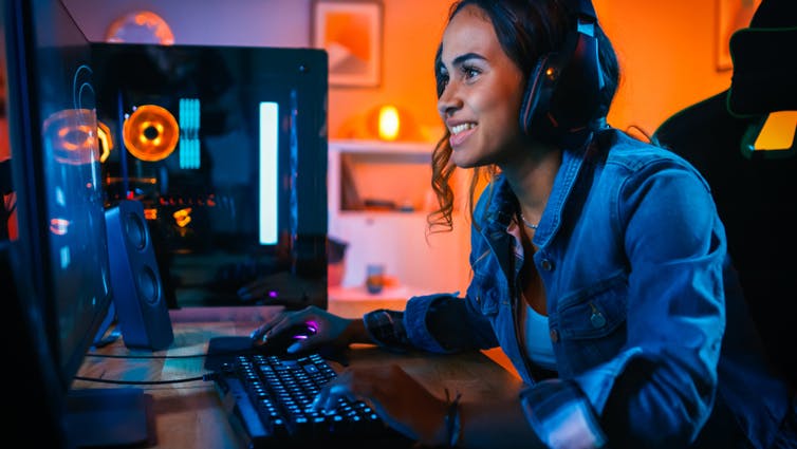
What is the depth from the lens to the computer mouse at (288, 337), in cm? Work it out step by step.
Edge pixels: (252, 349), (316, 331)
Real span across the line of sight ≈ 10.5 cm
Span in pixels = √((316 − 252)² + (349 − 331)²) = 66 px
Focal length ≈ 670 px
Distance from the camera = focal length × real span ÷ span in pixels = 670 × 10.5 ÷ 66 = 106.6 cm
